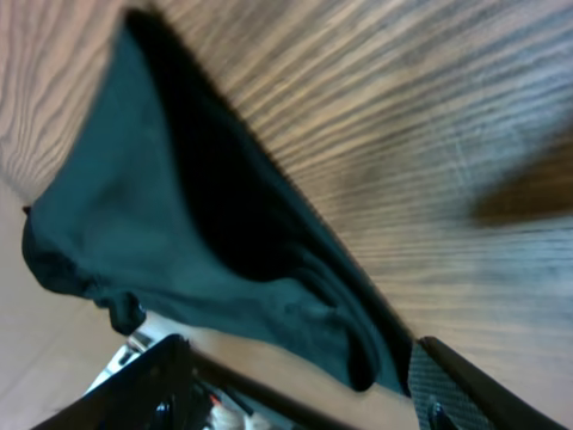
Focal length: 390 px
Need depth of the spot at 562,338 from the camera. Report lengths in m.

Approximately 0.103 m.

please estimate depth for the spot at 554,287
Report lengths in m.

Approximately 0.092 m.

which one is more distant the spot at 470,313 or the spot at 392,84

The spot at 470,313.

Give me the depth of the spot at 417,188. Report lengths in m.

Approximately 0.097 m.

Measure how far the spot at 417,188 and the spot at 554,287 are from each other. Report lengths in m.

Approximately 0.041 m.

